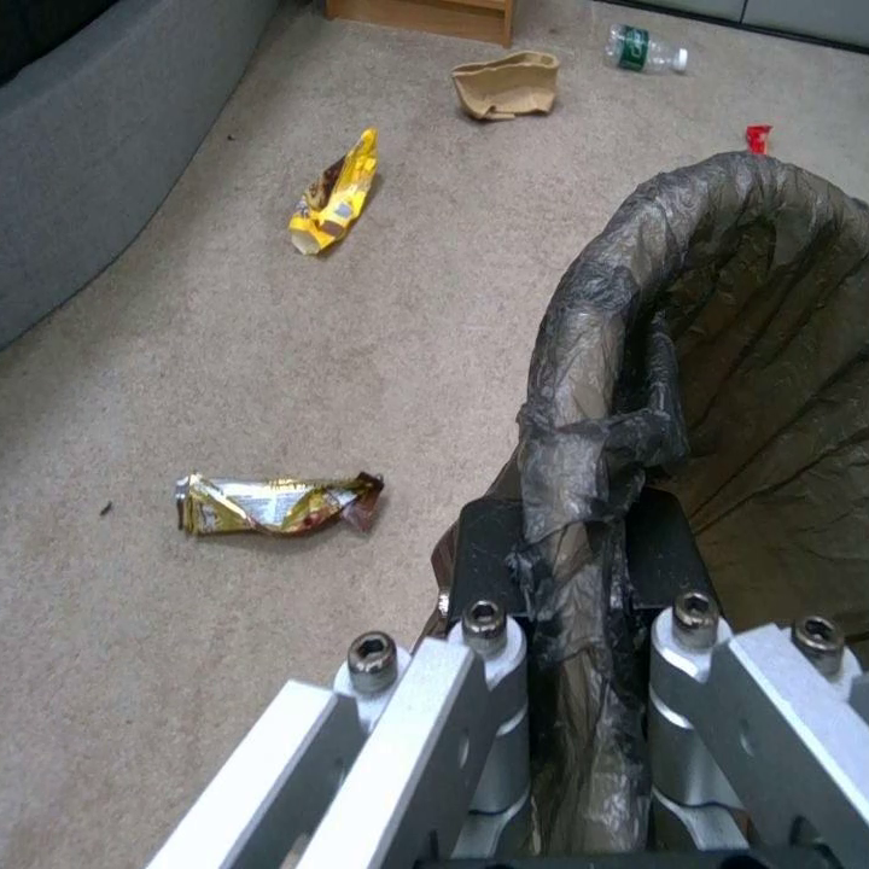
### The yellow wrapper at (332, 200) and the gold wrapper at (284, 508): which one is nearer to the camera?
the gold wrapper

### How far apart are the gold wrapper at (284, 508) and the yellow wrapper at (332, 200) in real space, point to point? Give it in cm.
40.2 cm

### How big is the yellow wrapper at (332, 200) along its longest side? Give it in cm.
15.7 cm

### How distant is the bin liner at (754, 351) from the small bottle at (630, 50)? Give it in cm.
115.8 cm

